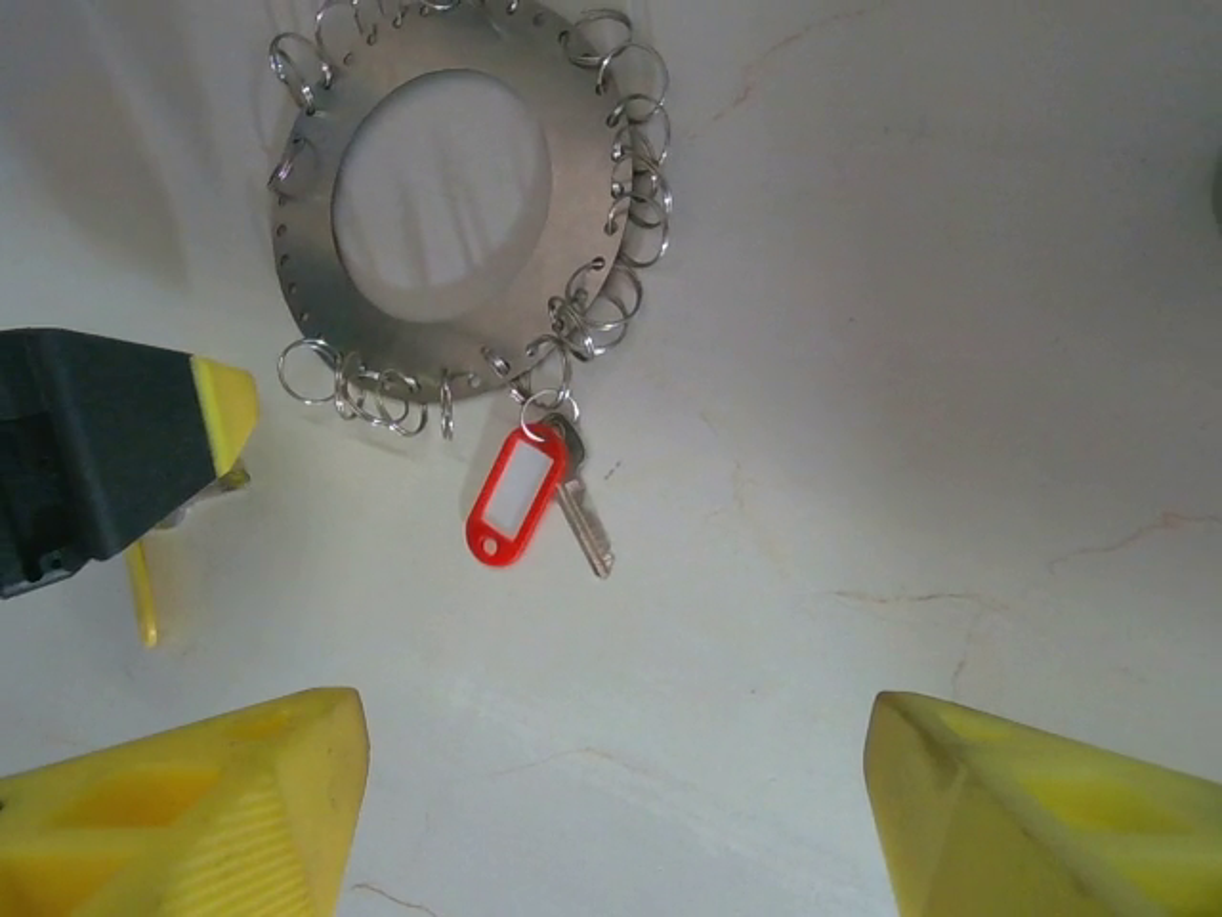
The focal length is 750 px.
What is the length of the red key located at (x=527, y=472) at its widest or tallest, whichever is longer?
=> 4.9 cm
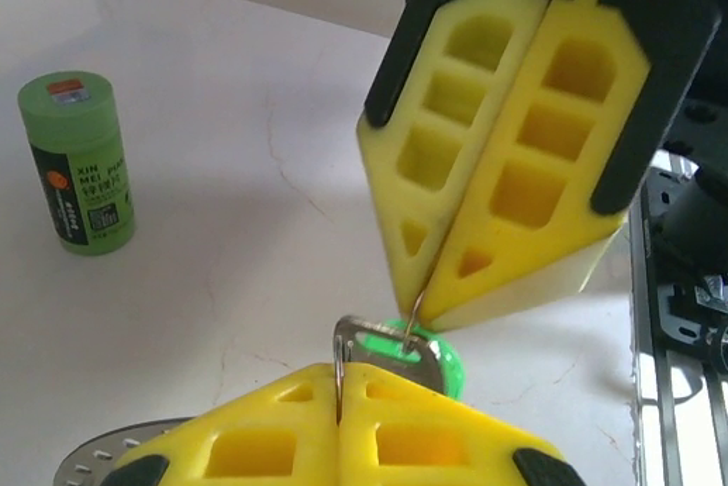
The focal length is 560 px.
What is the length of the green cylinder located at (x=69, y=111) at its widest or tallest, whichever is longer?
=> 11.4 cm
